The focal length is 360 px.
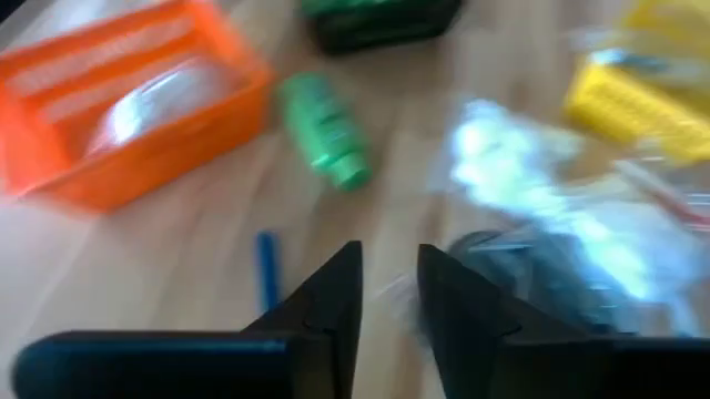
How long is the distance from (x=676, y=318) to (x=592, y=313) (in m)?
0.077

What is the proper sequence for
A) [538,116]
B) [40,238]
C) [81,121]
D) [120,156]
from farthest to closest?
[538,116], [81,121], [40,238], [120,156]

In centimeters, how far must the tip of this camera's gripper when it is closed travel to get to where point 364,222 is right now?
13.2

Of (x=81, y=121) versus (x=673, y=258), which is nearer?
(x=673, y=258)

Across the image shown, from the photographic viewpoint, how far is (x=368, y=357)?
0.201 meters

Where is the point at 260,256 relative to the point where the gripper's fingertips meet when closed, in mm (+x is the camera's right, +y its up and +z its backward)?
(-70, -14, -112)

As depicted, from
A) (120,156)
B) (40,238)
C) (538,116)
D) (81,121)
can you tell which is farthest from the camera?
(538,116)

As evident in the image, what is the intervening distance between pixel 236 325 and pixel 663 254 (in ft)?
0.800

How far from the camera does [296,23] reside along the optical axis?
1.109 feet

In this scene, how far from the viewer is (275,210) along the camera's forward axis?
0.243m

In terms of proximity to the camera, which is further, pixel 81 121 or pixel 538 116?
pixel 538 116

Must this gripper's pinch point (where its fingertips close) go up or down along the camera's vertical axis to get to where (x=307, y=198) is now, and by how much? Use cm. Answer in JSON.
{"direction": "up", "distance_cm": 2.1}

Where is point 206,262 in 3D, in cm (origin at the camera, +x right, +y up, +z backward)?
(-9.3, -3.7, -22.3)

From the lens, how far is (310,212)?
24.3 cm

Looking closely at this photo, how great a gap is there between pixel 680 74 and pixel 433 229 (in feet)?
0.816

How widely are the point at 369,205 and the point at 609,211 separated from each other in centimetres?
14.8

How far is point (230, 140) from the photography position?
0.820ft

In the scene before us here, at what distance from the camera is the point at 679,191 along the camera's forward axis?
0.246 m

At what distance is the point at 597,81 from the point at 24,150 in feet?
1.236

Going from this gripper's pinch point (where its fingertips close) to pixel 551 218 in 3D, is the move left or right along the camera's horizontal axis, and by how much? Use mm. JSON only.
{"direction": "right", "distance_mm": 109}

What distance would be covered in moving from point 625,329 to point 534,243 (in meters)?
0.060

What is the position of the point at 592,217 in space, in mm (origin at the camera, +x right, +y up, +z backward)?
(140, -9, -211)

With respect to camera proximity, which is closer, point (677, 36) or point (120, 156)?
point (120, 156)

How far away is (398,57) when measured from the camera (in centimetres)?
32.3

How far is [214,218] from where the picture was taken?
237mm

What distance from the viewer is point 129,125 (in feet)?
0.648

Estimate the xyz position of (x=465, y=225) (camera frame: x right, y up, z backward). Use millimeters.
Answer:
(73, -16, -244)
